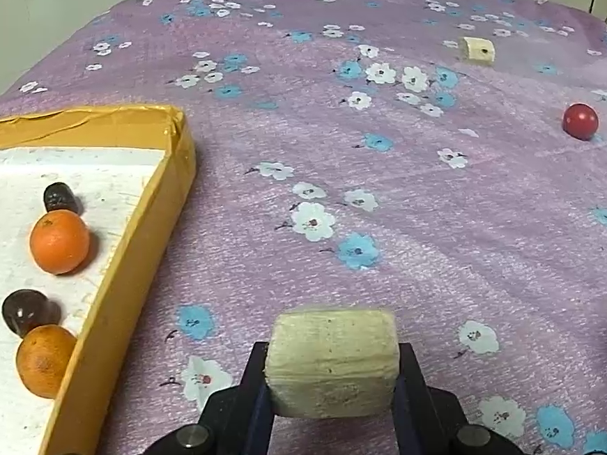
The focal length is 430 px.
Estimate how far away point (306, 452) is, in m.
0.141
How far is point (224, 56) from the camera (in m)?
0.378
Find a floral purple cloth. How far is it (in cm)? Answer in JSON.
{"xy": [477, 219], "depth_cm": 22.4}
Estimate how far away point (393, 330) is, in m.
0.100
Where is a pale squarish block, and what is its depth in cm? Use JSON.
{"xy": [332, 370], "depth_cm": 9.2}
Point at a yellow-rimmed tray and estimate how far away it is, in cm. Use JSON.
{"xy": [115, 260], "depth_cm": 15.0}
